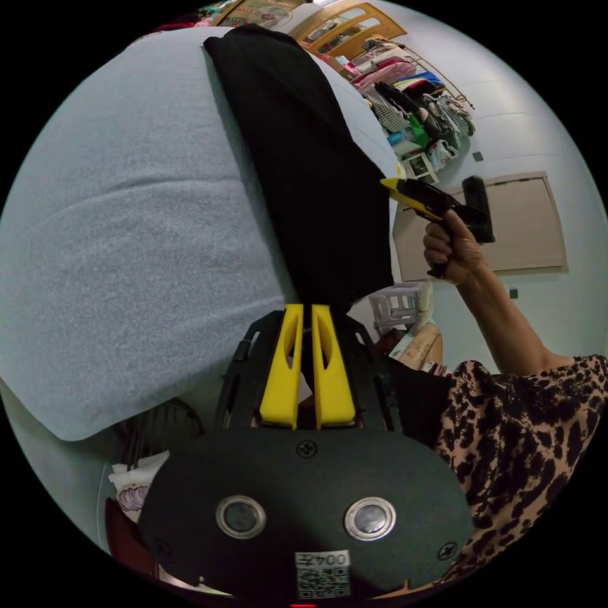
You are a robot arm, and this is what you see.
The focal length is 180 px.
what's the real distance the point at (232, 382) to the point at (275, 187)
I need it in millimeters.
186
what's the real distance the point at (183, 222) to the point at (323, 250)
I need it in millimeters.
147
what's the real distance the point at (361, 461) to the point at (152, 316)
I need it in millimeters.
159
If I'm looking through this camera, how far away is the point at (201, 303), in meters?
0.13
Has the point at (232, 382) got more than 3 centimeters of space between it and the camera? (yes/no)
yes
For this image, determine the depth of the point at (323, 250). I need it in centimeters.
20
